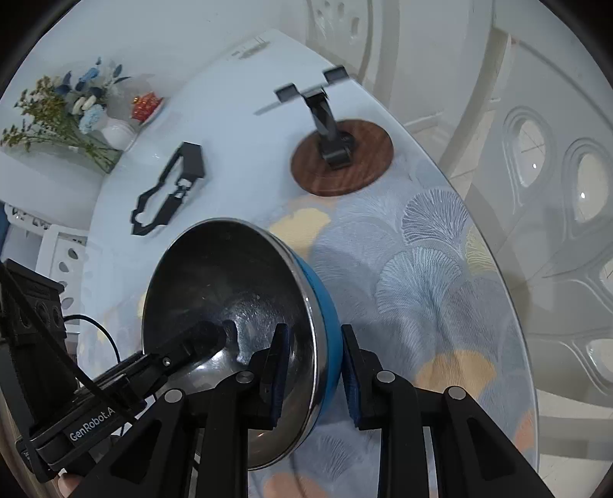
1. Guess how far the spot at pixel (474, 149) is from the lens.
A: 44 millimeters
B: 87 millimeters
C: 345 millimeters
D: 173 millimeters
D
2. Please tell me the depth of the spot at pixel (262, 85) as seen from the camera.
A: 221 millimeters
B: 315 millimeters
B
3. Along the viewing direction, how far away is the spot at pixel (180, 168)?
A: 315 millimeters
B: 150 millimeters
A
4. What's the depth to the spot at pixel (423, 247)?
A: 135 millimeters
B: 250 millimeters
C: 73 millimeters
A
5. Is the separation between the spot at pixel (461, 389) and the camera under 26 millimeters?
A: No
B: Yes
A
